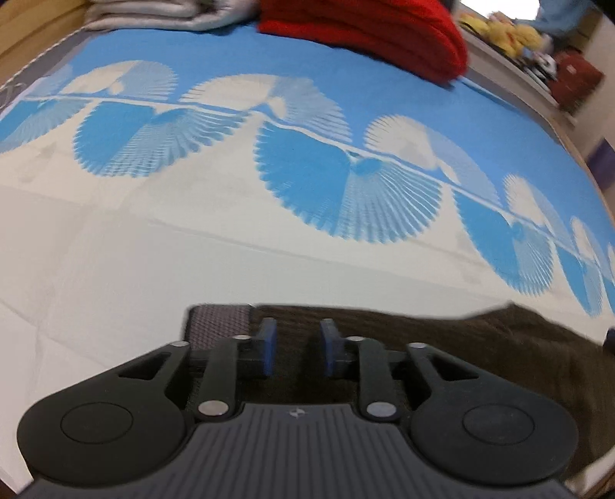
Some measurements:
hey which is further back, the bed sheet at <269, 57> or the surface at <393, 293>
The bed sheet at <269, 57>.
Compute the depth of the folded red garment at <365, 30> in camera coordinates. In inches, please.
21.0 inches.
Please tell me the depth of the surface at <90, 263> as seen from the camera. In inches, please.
8.5 inches.
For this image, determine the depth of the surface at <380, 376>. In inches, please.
3.0 inches.
